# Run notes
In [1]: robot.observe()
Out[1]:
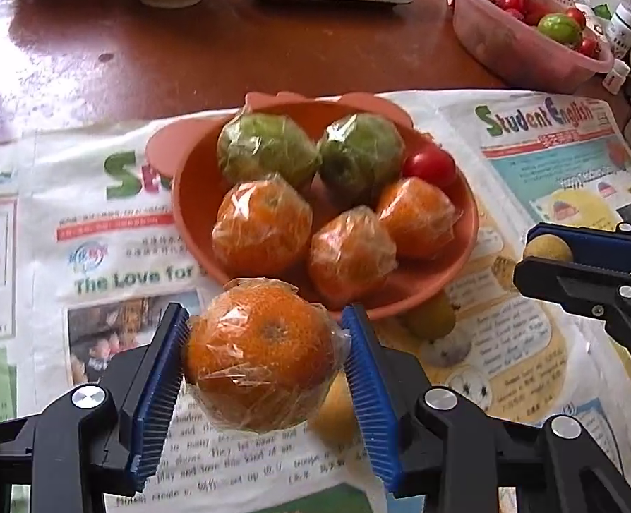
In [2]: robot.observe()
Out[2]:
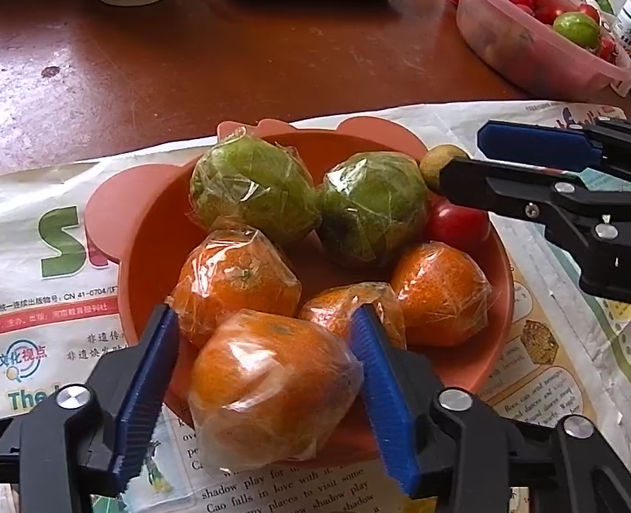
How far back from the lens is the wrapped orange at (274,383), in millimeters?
95 millimeters
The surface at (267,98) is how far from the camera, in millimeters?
243 millimeters
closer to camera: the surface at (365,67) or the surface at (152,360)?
the surface at (152,360)
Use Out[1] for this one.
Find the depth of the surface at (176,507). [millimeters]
135 millimeters
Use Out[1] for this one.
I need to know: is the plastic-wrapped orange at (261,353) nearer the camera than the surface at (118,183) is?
yes
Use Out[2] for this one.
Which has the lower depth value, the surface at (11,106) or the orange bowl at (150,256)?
the orange bowl at (150,256)
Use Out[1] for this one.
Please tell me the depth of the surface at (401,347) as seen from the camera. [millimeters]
196 millimeters
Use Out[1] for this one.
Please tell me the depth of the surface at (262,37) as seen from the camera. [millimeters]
330 millimeters
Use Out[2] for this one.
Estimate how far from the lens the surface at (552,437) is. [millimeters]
73 millimeters
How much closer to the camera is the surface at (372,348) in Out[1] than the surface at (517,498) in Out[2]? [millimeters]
45 millimeters
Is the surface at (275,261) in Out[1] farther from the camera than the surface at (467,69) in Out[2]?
no
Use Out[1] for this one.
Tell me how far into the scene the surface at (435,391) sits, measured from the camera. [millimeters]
86 millimeters
